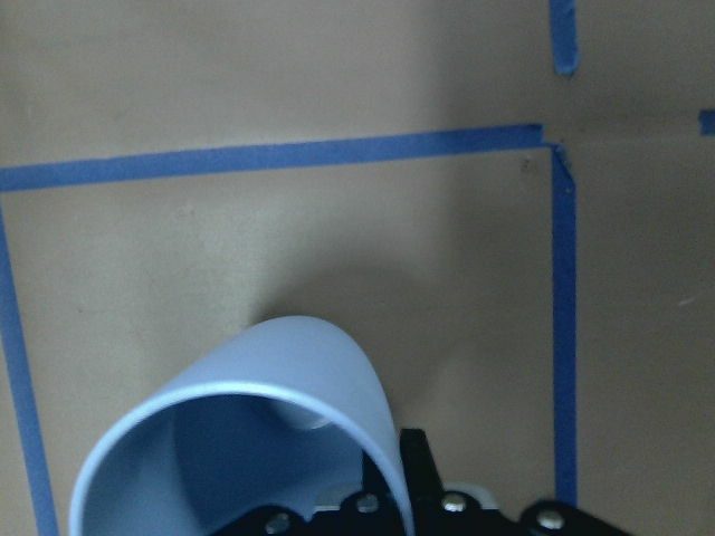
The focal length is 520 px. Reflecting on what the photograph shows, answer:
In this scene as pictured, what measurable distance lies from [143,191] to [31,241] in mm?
53

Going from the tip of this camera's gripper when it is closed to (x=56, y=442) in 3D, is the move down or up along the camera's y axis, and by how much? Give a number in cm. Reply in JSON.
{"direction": "down", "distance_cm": 2.1}

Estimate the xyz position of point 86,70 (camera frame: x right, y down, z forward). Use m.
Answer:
(-0.110, -0.079, 0.206)

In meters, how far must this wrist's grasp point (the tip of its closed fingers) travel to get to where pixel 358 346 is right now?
0.060

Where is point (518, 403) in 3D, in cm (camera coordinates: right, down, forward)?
(6.9, 6.0, 22.7)

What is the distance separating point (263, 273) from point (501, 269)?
0.100 m

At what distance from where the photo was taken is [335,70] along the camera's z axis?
205 mm

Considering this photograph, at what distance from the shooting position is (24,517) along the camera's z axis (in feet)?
0.780

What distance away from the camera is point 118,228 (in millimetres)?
216

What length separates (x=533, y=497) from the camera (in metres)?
0.234

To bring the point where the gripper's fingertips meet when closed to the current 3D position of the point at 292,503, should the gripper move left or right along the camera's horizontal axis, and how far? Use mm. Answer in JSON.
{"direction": "left", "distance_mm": 36}

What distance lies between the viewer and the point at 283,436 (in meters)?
0.210

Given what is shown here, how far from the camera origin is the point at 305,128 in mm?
209

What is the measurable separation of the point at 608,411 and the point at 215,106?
0.696 ft

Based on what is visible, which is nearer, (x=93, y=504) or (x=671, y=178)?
(x=93, y=504)

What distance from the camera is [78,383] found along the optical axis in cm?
22.7

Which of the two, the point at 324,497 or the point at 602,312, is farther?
the point at 602,312

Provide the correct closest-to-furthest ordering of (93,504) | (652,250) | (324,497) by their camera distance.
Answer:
(93,504)
(324,497)
(652,250)

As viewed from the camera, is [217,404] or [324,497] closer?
[324,497]

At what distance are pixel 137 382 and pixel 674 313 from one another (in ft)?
0.767

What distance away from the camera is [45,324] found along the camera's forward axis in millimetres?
223

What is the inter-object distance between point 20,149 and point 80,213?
3.5 centimetres

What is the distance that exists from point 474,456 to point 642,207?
0.129 metres

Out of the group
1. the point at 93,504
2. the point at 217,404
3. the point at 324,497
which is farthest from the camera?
the point at 217,404

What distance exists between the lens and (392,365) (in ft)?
0.736

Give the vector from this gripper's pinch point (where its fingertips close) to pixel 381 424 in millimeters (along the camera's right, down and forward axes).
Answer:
(-7, -16, -21)

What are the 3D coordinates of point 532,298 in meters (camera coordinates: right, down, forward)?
(0.072, 0.013, 0.219)
